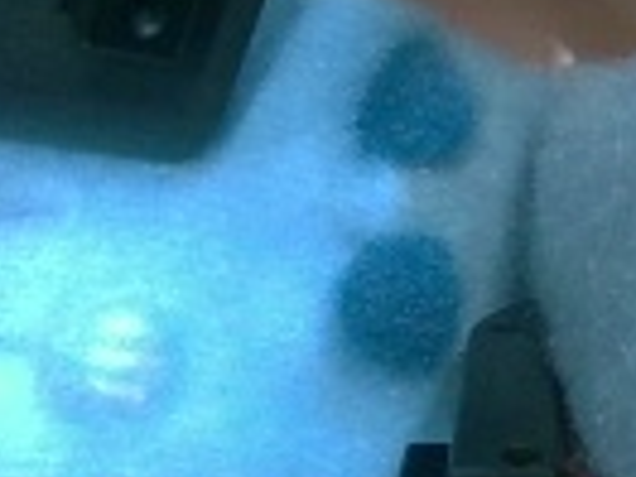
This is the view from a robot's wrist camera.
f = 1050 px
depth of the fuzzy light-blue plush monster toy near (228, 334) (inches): 4
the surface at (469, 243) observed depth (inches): 4
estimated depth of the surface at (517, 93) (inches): 4
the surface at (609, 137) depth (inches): 3
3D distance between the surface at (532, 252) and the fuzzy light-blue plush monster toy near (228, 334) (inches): 1
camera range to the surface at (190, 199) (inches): 4
